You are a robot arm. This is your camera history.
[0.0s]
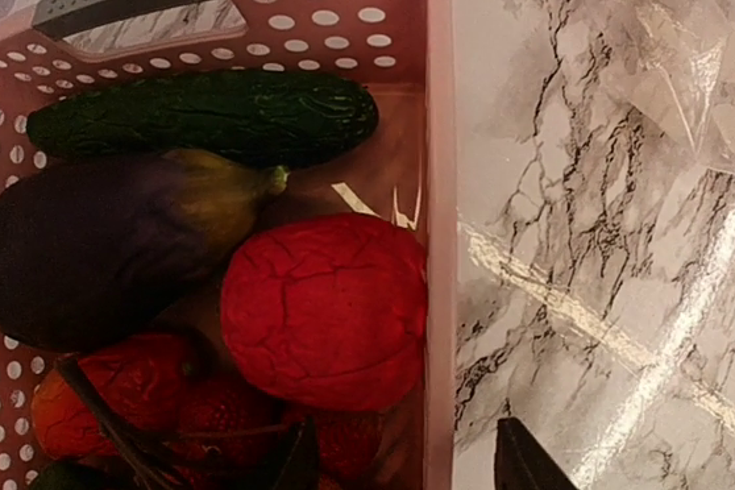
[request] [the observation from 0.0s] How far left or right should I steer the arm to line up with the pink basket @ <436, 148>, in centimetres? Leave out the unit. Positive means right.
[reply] 0.6
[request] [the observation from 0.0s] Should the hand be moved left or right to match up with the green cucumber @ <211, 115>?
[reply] left
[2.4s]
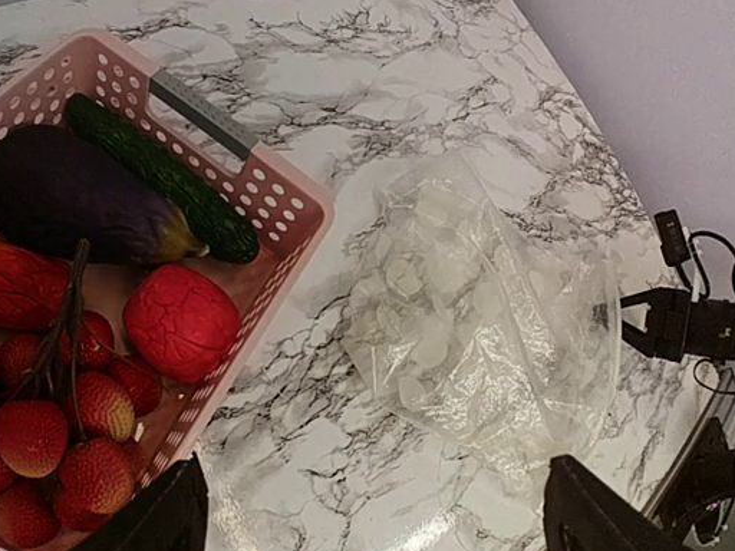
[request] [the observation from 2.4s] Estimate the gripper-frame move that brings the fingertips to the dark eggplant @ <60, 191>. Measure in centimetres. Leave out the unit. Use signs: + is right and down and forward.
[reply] -17.2, -1.4, 15.6
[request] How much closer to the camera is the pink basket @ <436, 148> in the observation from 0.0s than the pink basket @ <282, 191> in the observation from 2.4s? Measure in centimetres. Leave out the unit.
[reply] 20.0
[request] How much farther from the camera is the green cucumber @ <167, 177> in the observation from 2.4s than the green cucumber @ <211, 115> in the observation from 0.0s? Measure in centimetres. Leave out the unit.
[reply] 14.7
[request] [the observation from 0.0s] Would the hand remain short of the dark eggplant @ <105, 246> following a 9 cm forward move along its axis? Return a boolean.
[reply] false
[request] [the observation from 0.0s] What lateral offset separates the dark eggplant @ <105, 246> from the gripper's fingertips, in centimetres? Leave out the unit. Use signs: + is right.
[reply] -9.3
